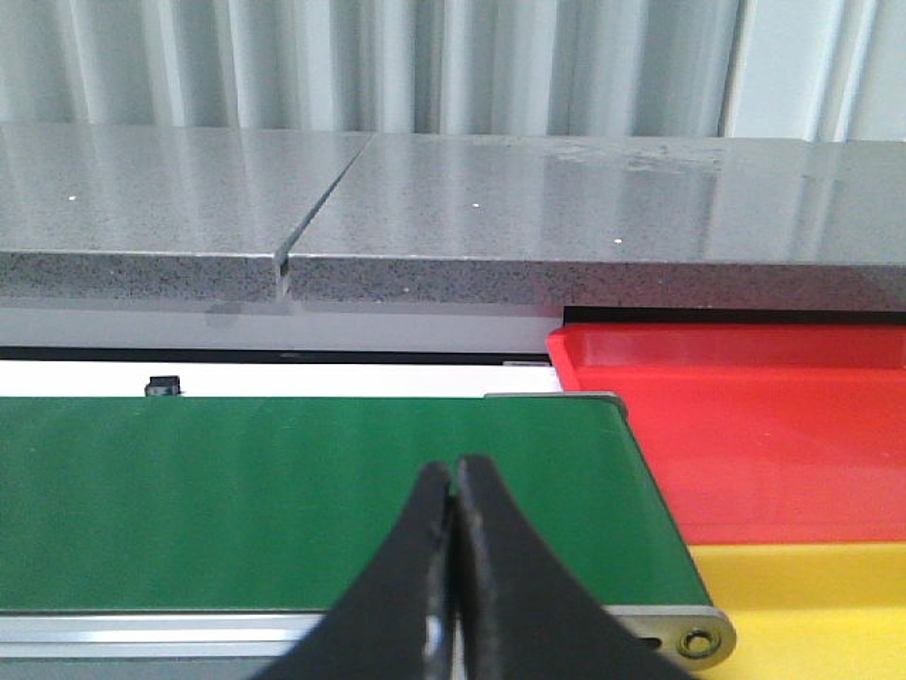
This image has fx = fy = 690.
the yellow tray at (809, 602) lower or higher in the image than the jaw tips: Lower
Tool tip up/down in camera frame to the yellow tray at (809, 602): Down
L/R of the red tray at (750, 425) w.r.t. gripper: Right
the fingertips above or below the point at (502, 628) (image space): Above
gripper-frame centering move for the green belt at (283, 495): Left by 7.3 cm, down by 10.1 cm
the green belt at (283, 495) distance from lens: 29.8 cm
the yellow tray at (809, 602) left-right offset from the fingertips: Right by 16.4 cm
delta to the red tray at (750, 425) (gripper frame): Right by 20.5 cm, down by 16.1 cm, forward by 32.3 cm
